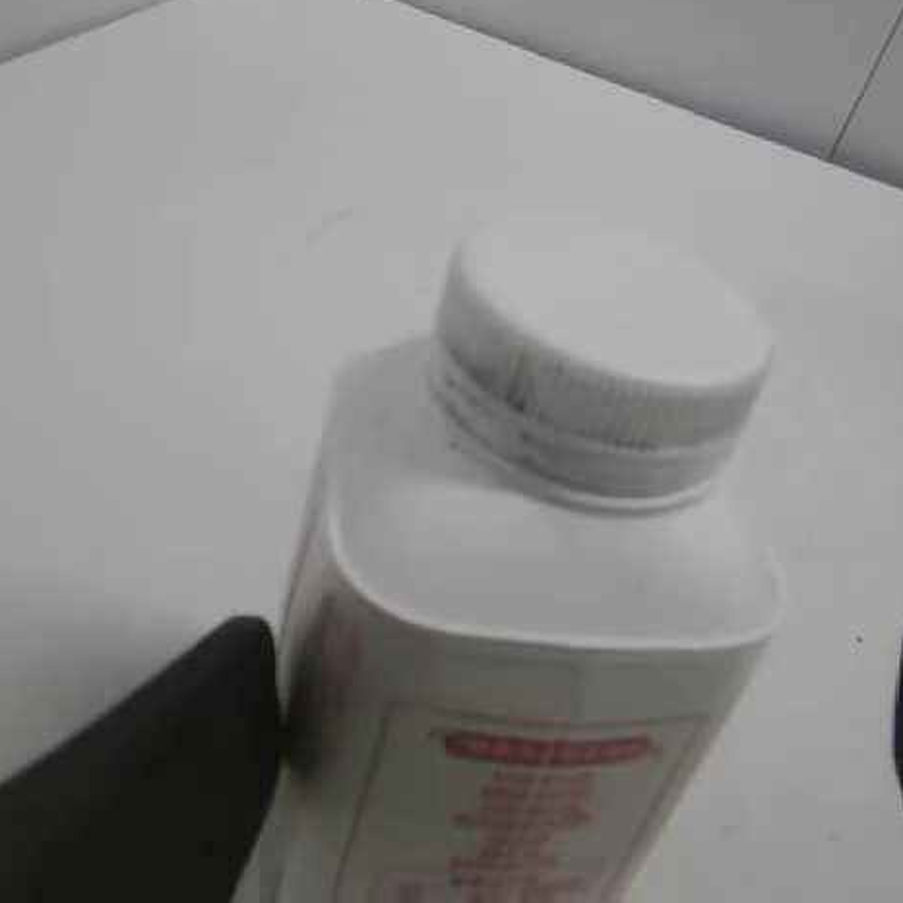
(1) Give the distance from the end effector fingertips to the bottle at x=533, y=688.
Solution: 2.8 cm in a straight line.
